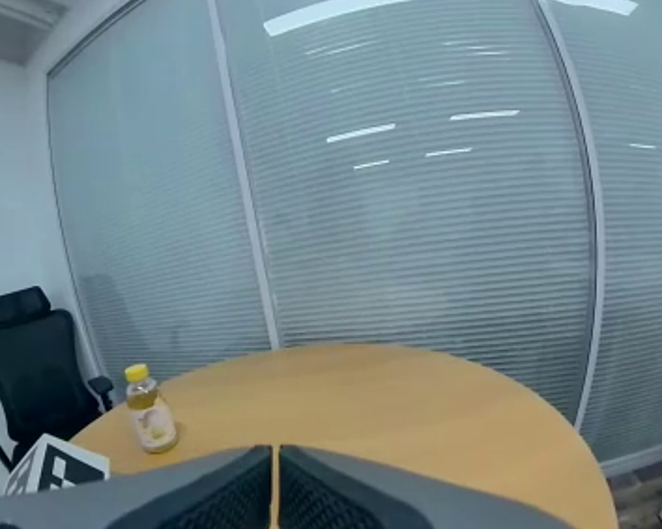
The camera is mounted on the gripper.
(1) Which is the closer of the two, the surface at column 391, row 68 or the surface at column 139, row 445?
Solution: the surface at column 139, row 445
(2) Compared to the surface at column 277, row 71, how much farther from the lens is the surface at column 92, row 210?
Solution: 17.4cm
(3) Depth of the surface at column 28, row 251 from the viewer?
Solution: 102.8cm
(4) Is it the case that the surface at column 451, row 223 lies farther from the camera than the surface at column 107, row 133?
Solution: no
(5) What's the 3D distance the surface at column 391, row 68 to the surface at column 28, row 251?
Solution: 190.1cm
